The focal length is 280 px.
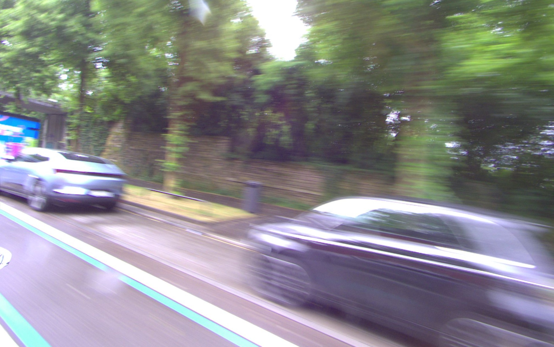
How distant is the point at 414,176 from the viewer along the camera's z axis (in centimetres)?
591

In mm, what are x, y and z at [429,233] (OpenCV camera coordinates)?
(1514, 502, 2849)

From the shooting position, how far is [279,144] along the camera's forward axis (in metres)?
15.4

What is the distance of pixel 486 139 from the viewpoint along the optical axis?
9.00 metres

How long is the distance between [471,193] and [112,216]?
37.1 feet

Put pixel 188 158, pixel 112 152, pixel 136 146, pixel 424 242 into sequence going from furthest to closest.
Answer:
1. pixel 112 152
2. pixel 136 146
3. pixel 188 158
4. pixel 424 242

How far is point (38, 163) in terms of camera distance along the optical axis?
7.51m

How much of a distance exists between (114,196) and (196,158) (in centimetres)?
960

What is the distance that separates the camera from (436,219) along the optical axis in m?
3.01

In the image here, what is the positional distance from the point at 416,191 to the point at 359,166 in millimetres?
6614

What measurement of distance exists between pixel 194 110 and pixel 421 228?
1768 cm

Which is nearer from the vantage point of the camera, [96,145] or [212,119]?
[212,119]

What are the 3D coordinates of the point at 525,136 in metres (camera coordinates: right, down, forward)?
(8.84, -1.53, 10.16)

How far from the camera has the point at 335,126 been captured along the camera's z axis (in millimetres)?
13234

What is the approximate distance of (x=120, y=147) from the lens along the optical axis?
2176 cm

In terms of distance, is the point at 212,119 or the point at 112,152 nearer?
the point at 212,119

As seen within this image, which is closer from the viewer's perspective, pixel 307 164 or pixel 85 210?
pixel 85 210

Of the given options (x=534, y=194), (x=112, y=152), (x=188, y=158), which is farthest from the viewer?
(x=112, y=152)

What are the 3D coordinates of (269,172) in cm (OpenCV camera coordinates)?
(-46, -44, 1438)

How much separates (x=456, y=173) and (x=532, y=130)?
246 cm

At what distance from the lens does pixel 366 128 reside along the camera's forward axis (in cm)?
1351

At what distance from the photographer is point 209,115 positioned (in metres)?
19.0

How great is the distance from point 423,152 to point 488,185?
18.5 feet
